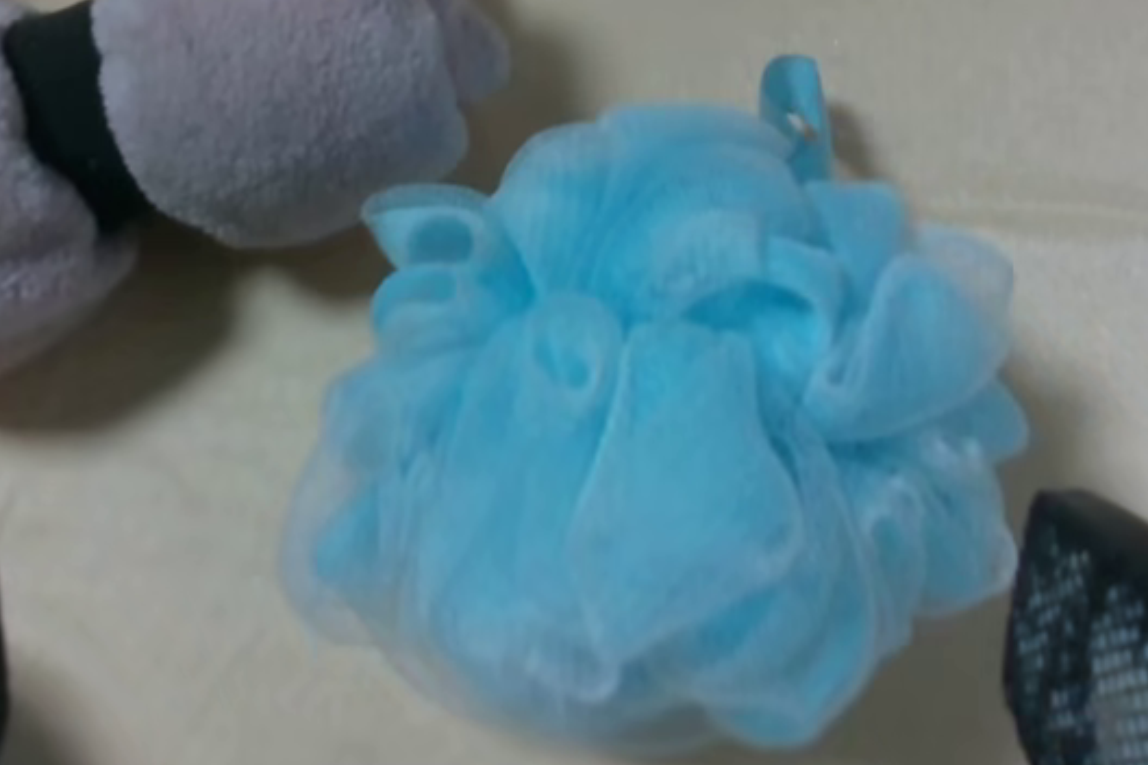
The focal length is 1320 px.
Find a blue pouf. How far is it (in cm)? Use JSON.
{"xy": [675, 437], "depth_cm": 22.1}
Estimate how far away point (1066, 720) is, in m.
0.104
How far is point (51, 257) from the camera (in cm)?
31.7
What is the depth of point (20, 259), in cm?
31.3
